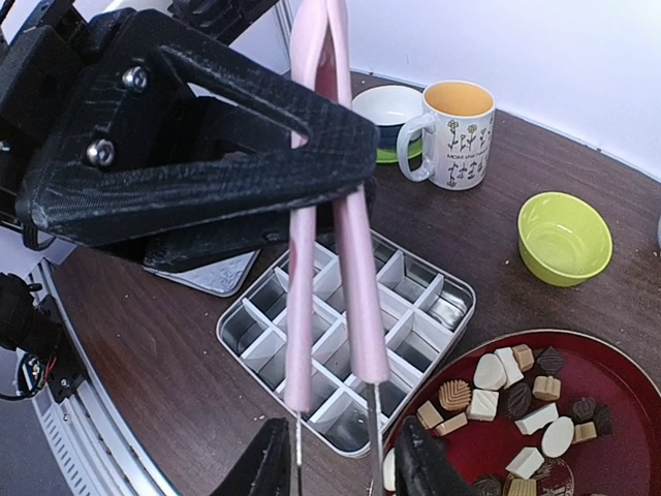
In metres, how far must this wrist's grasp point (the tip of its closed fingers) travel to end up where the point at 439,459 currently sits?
0.034

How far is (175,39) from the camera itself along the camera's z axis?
0.075m

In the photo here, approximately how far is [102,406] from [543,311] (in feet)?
1.709

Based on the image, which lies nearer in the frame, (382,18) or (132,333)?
(132,333)

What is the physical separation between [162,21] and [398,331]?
27.5 centimetres

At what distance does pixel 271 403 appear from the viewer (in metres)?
0.317

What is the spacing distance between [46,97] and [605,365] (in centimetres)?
42.8

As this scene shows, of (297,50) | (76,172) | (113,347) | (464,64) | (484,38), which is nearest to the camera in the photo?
(76,172)

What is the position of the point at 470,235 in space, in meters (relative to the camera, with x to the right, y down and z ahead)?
(0.159, -0.012, 0.395)

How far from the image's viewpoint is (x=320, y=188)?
0.248ft

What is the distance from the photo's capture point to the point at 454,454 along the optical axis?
253mm

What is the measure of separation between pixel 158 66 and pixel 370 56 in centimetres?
69.7

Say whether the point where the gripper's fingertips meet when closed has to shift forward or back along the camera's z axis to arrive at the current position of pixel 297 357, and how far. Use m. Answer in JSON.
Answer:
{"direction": "back", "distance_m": 0.021}

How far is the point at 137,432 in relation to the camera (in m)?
0.310

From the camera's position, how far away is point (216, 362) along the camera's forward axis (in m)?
0.352

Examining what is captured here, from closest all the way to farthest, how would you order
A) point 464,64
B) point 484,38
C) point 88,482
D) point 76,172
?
point 76,172, point 88,482, point 484,38, point 464,64

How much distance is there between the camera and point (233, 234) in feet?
0.343

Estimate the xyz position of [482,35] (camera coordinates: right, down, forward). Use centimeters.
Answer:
(24.6, -35.0, 47.8)

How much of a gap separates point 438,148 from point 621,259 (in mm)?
273

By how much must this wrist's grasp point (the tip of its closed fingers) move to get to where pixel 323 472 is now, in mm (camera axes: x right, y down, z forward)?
(-12, 150, 178)

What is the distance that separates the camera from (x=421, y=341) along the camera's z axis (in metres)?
0.317

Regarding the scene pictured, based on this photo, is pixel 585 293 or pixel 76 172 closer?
pixel 76 172

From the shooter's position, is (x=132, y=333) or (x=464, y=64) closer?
(x=132, y=333)

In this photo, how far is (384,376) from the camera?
0.070m

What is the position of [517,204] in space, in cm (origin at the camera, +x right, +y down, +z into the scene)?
(23.5, -5.3, 40.9)

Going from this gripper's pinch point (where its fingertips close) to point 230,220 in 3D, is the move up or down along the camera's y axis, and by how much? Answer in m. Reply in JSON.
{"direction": "up", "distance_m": 0.062}
